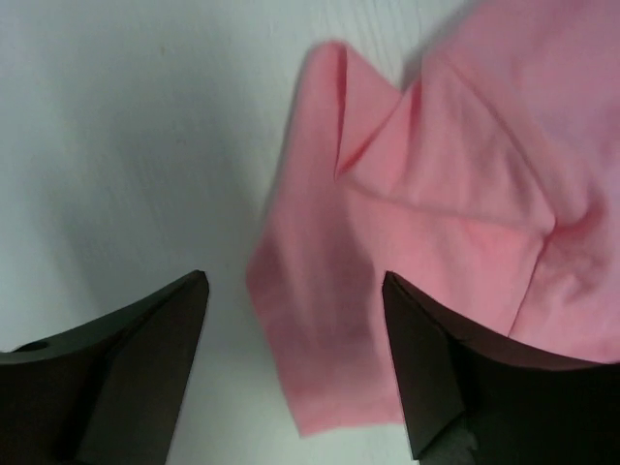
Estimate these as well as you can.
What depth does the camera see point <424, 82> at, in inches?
5.4 in
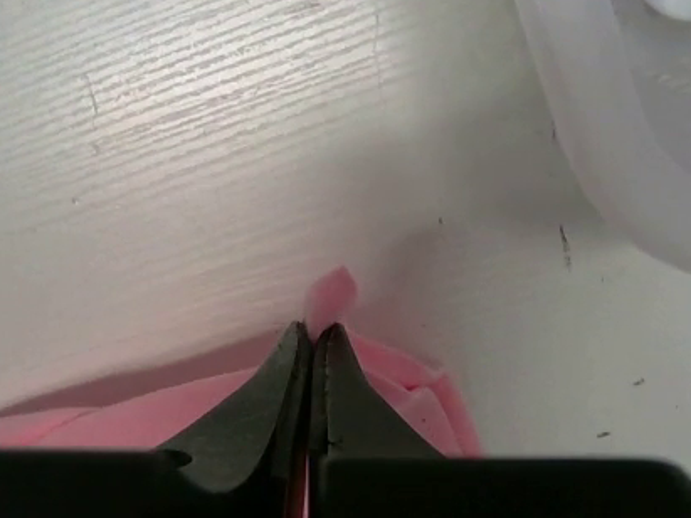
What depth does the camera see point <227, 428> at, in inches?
3.4 in
